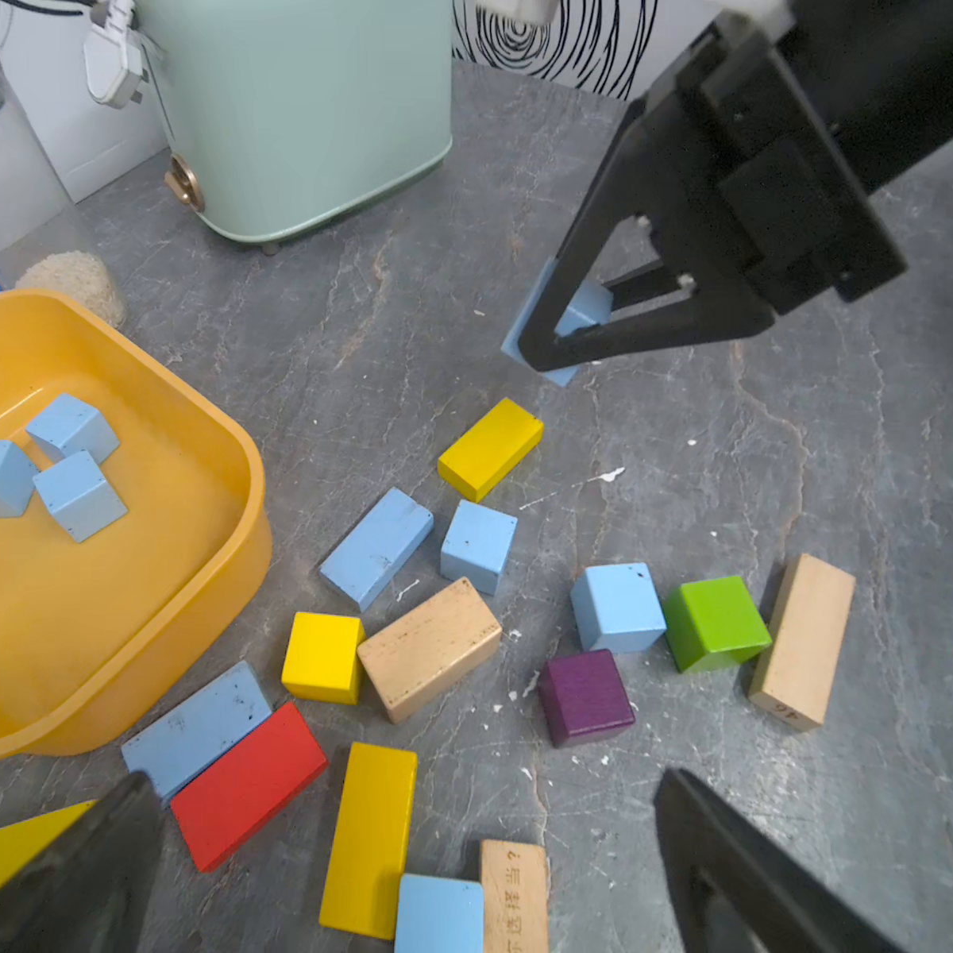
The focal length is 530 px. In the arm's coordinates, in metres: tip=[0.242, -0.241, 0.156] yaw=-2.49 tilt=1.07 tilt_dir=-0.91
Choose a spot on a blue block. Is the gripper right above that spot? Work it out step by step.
Blue block: pixel (439, 912)
Where the gripper would land: (418, 832)
Offset right in the picture ≈ 0.007 m
Offset up in the picture ≈ -0.024 m
Picture right, in the arm's axes = (cos(yaw), sin(yaw)) = (cos(-2.49), sin(-2.49)) = (-0.795, -0.606)
Picture up, in the arm's axes = (-sin(yaw), cos(yaw)) = (0.606, -0.795)
Move = offset right * picture right + offset up * picture up = 0.007 * (-0.795, -0.606) + (-0.024) * (0.606, -0.795) = (-0.020, 0.015) m
Target = tip + move = (0.242, -0.241) + (-0.020, 0.015) = (0.222, -0.226) m
Length of the move = sqrt((-0.020)^2 + 0.015^2) = 0.025 m
Lined up (within 0.02 m)? 0.025 >= 0.02, so no
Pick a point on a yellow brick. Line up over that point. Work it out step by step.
Yellow brick: pixel (368, 833)
Where the gripper would land: (418, 832)
Offset right in the picture ≈ -0.020 m
Offset up in the picture ≈ -0.001 m
Picture right, in the arm's axes = (cos(yaw), sin(yaw)) = (cos(-2.49), sin(-2.49)) = (-0.795, -0.606)
Picture up, in the arm's axes = (-sin(yaw), cos(yaw)) = (0.606, -0.795)
Move = offset right * picture right + offset up * picture up = -0.020 * (-0.795, -0.606) + (-0.001) * (0.606, -0.795) = (0.015, 0.013) m
Target = tip + move = (0.242, -0.241) + (0.015, 0.013) = (0.257, -0.228) m
Length of the move = sqrt(0.015^2 + 0.013^2) = 0.01985 m
Lined up to begin with (within 0.02 m)? 0.01985 < 0.02, so yes
